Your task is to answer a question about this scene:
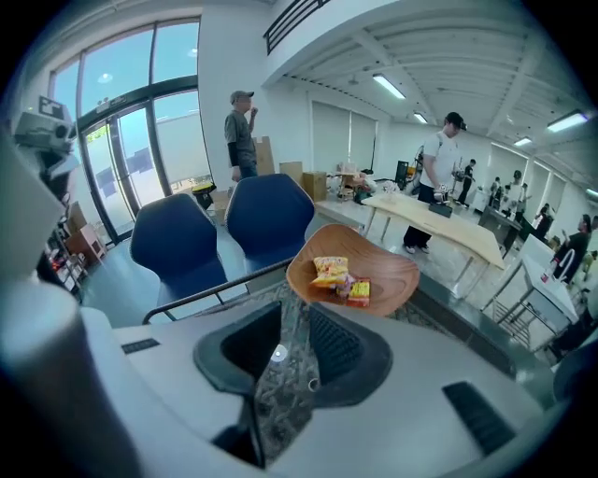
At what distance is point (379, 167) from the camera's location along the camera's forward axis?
485.8 cm

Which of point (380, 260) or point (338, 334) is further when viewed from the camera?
point (380, 260)

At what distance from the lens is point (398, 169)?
3929 mm

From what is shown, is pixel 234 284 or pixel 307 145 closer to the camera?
pixel 234 284

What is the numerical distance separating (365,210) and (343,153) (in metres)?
2.141

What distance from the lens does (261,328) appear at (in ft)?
0.258

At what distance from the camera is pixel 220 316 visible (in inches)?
2.84

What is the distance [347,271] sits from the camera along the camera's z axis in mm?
251

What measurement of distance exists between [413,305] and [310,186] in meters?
3.336

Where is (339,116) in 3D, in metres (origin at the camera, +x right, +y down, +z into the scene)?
(1.130, -3.324, 3.108)

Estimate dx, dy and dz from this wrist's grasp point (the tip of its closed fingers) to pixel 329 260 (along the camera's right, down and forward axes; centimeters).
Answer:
(6.9, -0.6, 17.2)

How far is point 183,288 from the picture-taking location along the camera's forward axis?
529mm

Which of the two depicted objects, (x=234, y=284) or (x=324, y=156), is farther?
(x=324, y=156)

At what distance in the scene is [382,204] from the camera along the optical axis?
1257 mm

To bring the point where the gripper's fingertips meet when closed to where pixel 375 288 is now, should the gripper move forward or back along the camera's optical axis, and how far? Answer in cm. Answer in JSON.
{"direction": "forward", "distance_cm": 14.4}

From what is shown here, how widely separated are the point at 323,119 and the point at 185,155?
3.264 meters

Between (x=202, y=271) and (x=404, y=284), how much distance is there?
79.3 cm

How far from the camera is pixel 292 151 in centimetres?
293.3

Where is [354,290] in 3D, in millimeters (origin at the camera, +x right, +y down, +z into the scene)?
(109, 106, 254)

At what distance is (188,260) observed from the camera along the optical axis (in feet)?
1.942

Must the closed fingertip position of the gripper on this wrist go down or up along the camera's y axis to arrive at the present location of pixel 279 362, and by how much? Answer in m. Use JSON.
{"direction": "down", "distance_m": 0.148}

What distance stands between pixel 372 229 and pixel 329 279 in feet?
7.508

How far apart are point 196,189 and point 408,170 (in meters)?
5.968

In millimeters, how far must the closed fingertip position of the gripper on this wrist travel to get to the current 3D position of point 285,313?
178

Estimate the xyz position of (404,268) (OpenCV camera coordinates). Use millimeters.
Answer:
(196, 59, 223)

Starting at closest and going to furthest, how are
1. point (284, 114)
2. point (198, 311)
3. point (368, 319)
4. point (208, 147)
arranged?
point (368, 319), point (198, 311), point (208, 147), point (284, 114)

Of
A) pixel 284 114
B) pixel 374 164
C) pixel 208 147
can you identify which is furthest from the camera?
pixel 374 164
